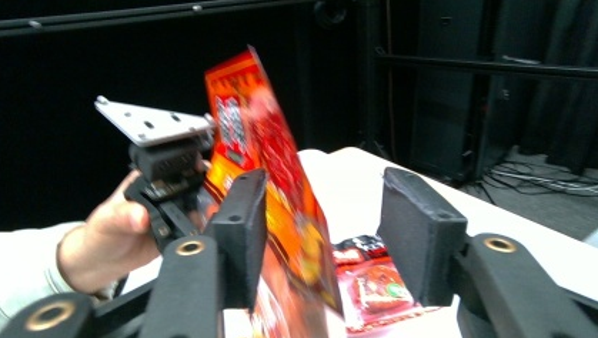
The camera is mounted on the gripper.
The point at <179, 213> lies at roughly 9.2 inches from the camera.
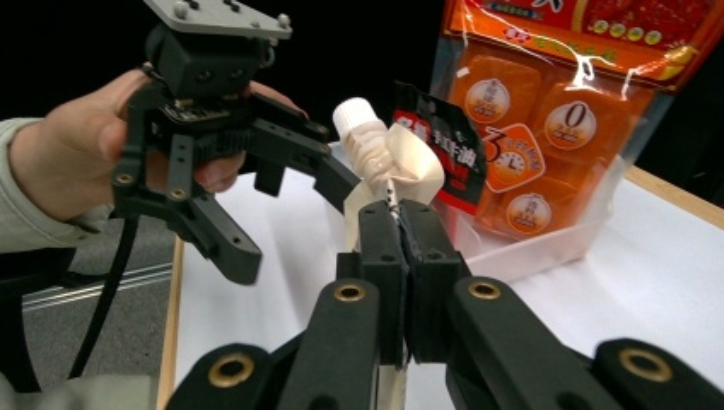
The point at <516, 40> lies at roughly 11.5 inches from the camera.
